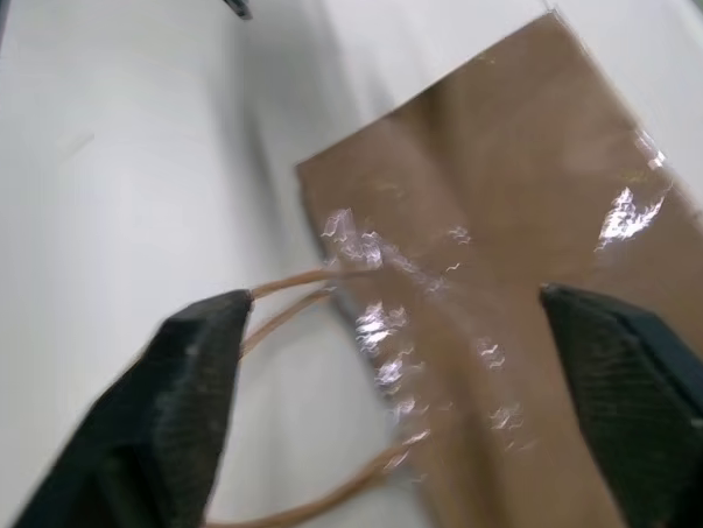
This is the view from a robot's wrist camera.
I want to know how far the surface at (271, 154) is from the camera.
Approx. 0.233 m.

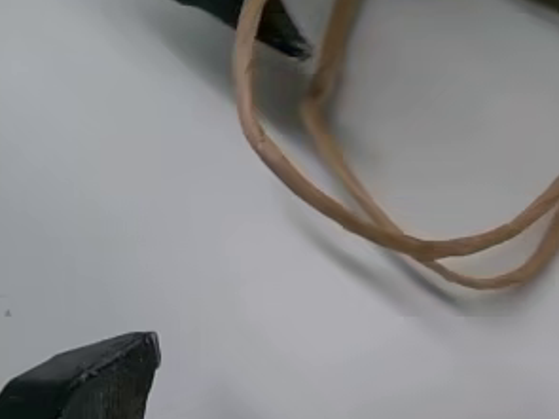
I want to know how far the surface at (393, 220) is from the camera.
Approx. 0.168 m.

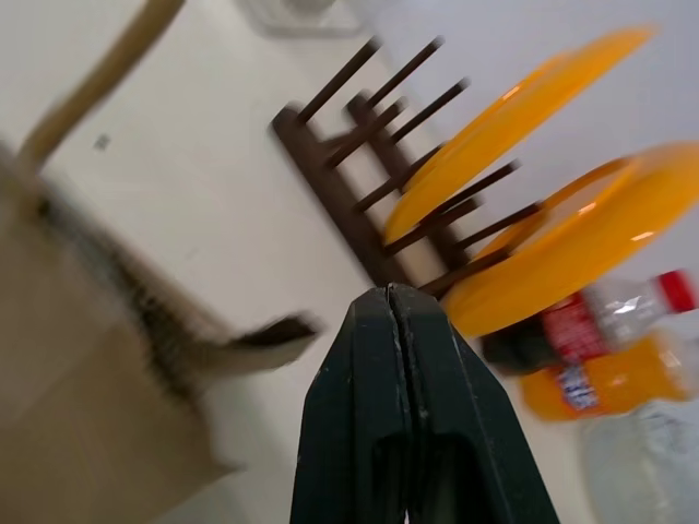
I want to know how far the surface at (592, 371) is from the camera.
Approx. 0.338 m.

